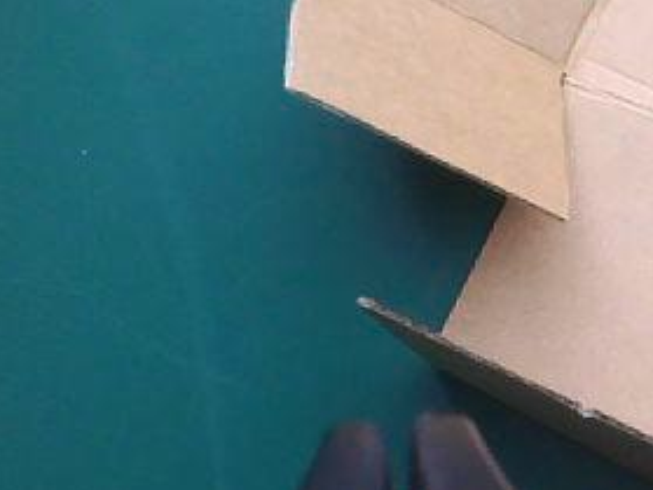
Q1. is pixel x=480, y=460 nearer to camera compared to pixel x=310, y=237
A1. Yes.

Q2. I'd like the distance from the camera to pixel x=347, y=247. Measure in m. Round it.
A2. Roughly 0.39 m.

Q3. Can you measure pixel x=139, y=324 to pixel x=347, y=247 in m? Round it.
A3. Roughly 0.08 m.

Q4. please estimate depth for pixel x=139, y=324
Measure in m. Round it.
A4. Roughly 0.42 m.

Q5. How far back from the lens is pixel x=462, y=277 in m? Round it.
A5. Roughly 0.38 m.

Q6. Need to know how much deeper pixel x=188, y=193 is than pixel x=623, y=291. Measure in m. Round it.
A6. Roughly 0.06 m.

Q7. I want to know how far pixel x=623, y=291 is from pixel x=462, y=277. Measure in m. Round it.
A7. Roughly 0.05 m.

